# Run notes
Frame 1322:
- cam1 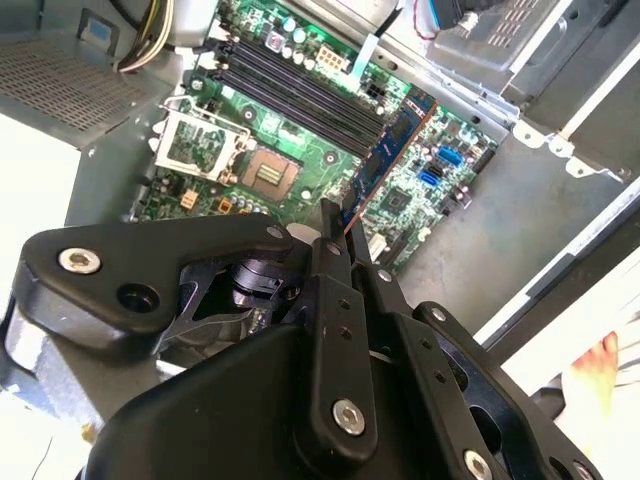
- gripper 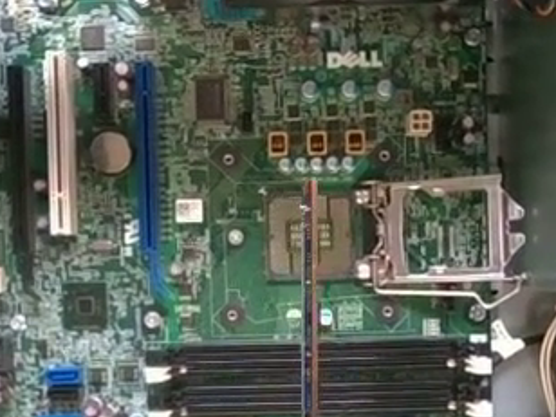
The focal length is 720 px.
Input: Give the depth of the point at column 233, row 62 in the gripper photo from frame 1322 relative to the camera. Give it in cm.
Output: Approximately 35.1 cm.
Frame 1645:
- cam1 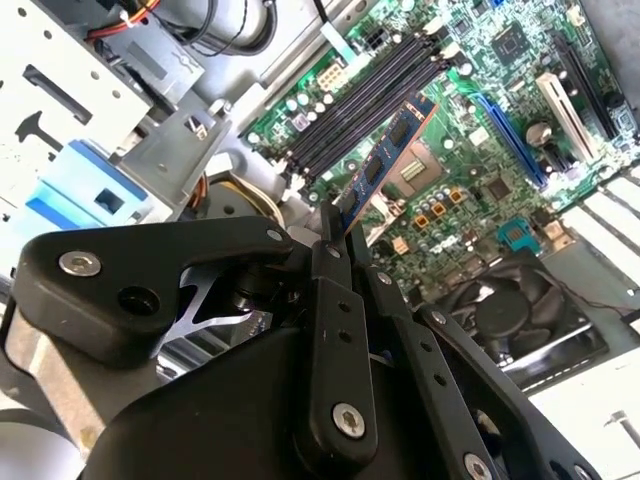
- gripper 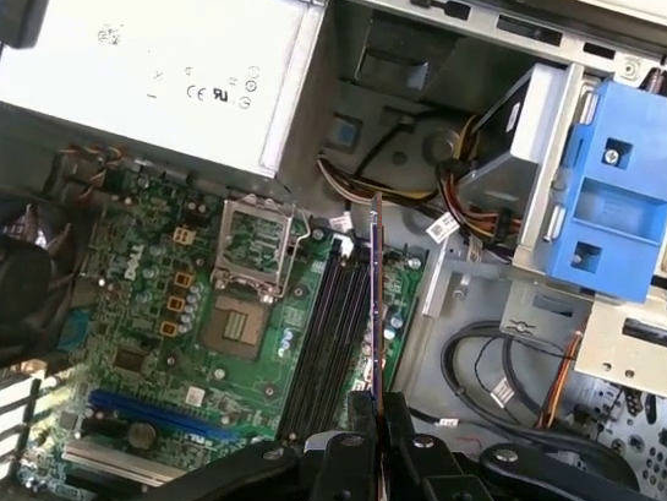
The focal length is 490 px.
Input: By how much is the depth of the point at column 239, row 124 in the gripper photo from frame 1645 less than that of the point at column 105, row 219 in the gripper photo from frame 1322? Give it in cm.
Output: 13.9 cm.
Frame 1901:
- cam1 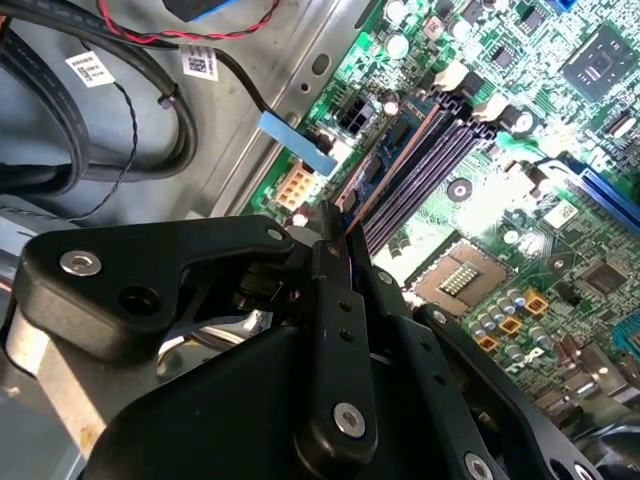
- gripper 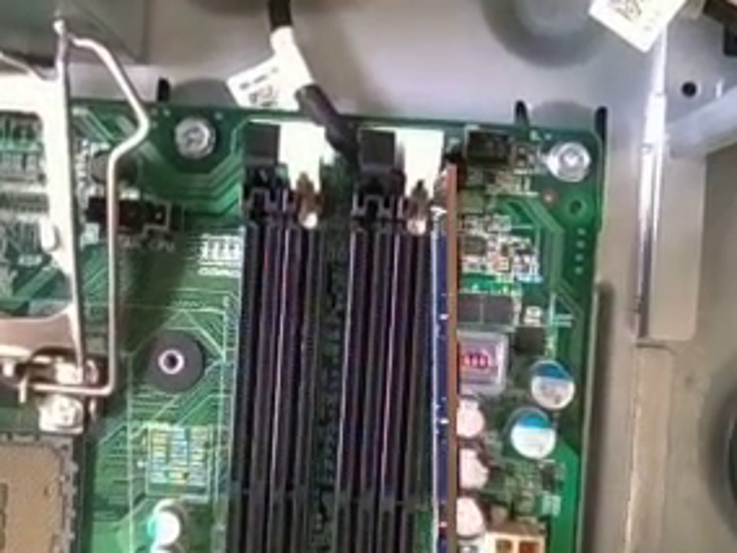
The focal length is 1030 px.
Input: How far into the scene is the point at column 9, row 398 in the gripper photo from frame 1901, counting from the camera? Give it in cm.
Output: Approximately 19.7 cm.
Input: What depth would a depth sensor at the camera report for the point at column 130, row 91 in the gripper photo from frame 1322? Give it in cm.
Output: Approximately 34.7 cm.
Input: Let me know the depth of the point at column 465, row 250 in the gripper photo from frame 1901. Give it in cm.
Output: Approximately 19.8 cm.
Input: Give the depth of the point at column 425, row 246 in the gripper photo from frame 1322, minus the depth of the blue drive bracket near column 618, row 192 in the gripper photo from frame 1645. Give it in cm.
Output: 15.0 cm.
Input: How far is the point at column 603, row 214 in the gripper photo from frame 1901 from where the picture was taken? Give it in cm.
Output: Approximately 20.7 cm.
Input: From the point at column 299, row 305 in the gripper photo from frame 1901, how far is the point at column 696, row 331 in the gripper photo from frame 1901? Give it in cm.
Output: Approximately 8.3 cm.
